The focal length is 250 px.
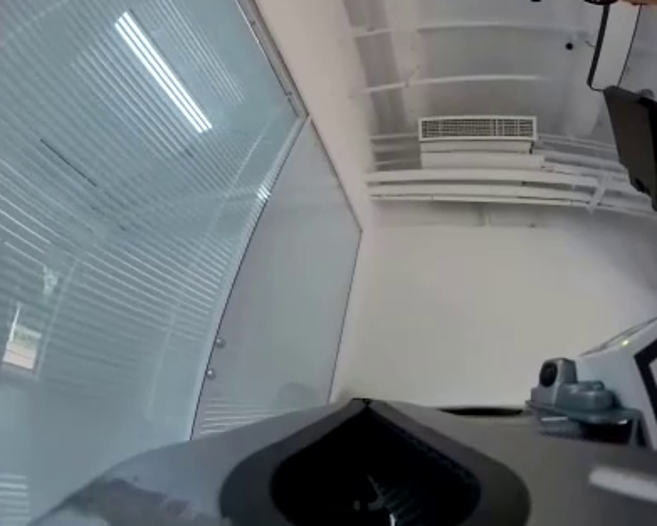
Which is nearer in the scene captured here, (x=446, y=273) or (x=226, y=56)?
(x=226, y=56)

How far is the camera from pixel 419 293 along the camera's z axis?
2001 millimetres

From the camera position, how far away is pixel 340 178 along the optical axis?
171.5 cm

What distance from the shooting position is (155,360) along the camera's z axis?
2.000 ft

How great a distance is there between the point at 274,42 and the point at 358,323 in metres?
1.89

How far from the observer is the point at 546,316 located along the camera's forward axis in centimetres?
160.7

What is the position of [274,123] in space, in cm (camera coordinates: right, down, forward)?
(-24.7, -61.7, 104.5)

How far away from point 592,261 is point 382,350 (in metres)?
2.19

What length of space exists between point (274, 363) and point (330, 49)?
187.9 centimetres

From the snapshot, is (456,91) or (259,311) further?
(456,91)

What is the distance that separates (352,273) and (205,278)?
140.4 centimetres

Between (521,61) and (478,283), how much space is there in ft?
6.25

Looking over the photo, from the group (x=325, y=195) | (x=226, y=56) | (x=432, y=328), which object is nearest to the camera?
(x=226, y=56)

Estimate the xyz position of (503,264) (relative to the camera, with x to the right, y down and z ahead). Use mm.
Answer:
(1530, 11, 1923)

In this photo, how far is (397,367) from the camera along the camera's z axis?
1764 mm

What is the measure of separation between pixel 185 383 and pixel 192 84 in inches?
35.67

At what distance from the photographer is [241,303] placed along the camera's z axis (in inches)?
36.63

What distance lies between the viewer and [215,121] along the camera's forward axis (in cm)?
75.7

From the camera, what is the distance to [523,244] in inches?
77.08

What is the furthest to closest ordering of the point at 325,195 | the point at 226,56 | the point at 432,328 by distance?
the point at 432,328 → the point at 325,195 → the point at 226,56

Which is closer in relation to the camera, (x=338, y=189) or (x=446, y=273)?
(x=338, y=189)

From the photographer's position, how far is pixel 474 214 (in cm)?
224.3

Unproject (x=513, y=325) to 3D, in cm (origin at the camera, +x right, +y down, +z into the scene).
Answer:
(144.9, 49.5, 166.3)
